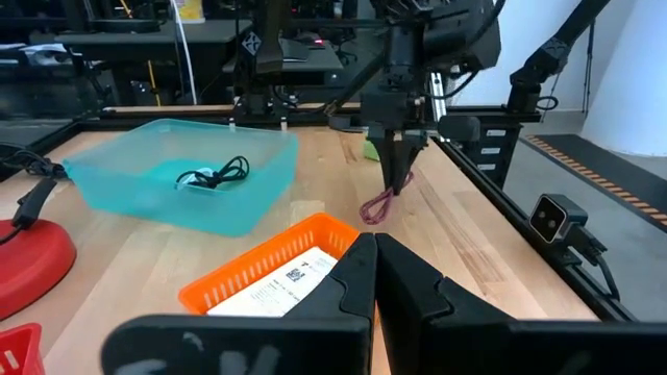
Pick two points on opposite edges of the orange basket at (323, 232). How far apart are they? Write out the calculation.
Physical span ≈ 15.4 cm
Opposite edges: (186, 307), (347, 226)
Span in pixels = √((347 - 186)² + (307 - 226)²) = 180 px
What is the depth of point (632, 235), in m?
1.80
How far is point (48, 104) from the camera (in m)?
2.93
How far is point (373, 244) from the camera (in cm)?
9.4
